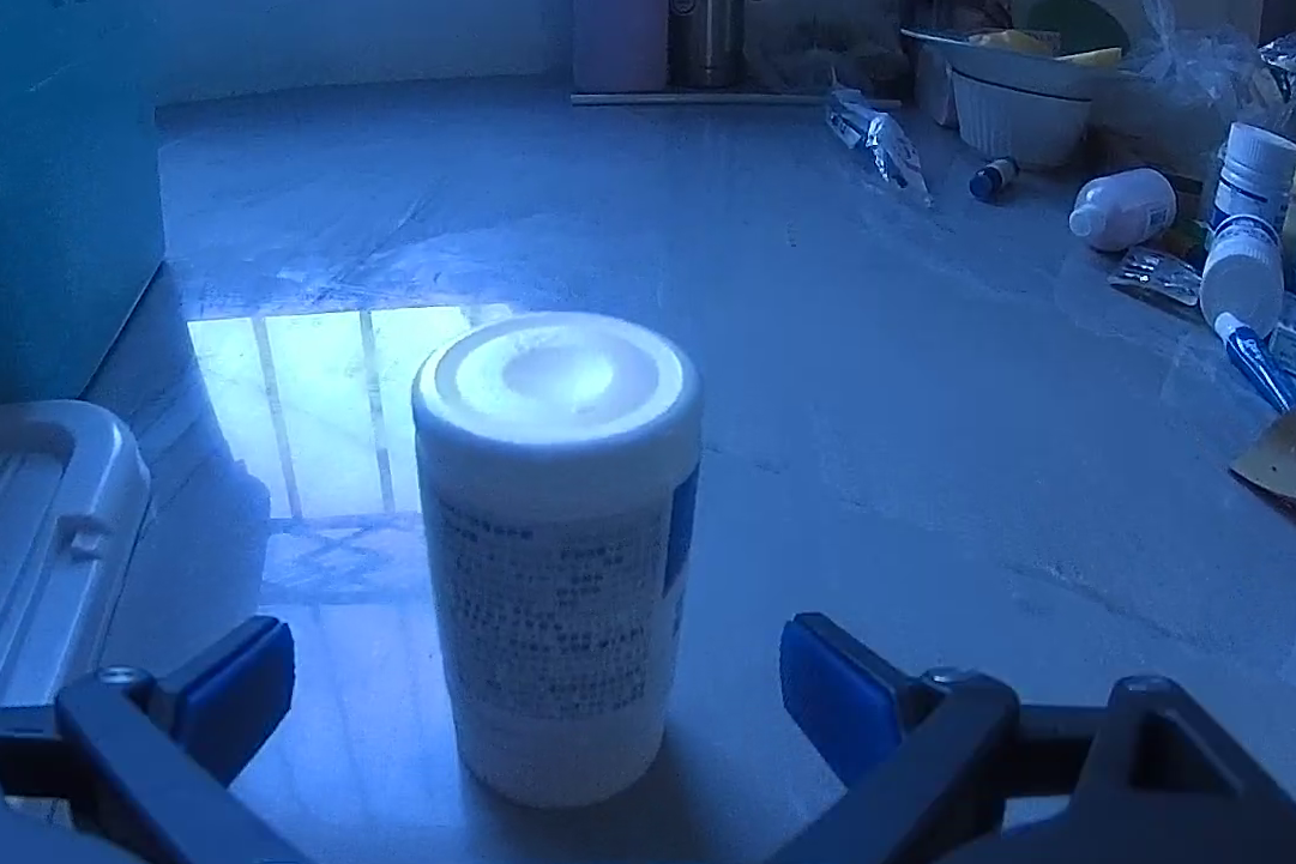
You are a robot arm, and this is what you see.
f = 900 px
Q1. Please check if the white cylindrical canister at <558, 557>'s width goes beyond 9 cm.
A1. No

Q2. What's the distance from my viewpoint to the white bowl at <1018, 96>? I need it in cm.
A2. I'd estimate 53.7 cm.

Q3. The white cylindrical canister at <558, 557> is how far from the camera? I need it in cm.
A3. The depth is 13.5 cm.

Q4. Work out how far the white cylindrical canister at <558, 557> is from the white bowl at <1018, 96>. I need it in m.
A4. It comes to 0.574 m.

